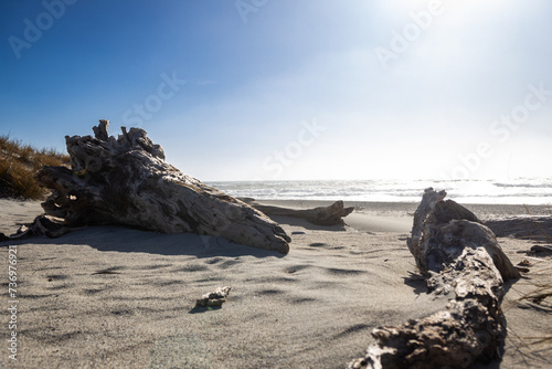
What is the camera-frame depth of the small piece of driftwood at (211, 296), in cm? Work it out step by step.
Edges: (196, 306), (231, 289)
True size parallel to the image plane: about 27.6 cm
Apparent size = sqrt((231 - 196)^2 + (306 - 289)^2) = 39 px
Focal length: about 300 px
Distance = focal length * true size / apparent size = 300 * 27.6 / 39 = 212.3 cm
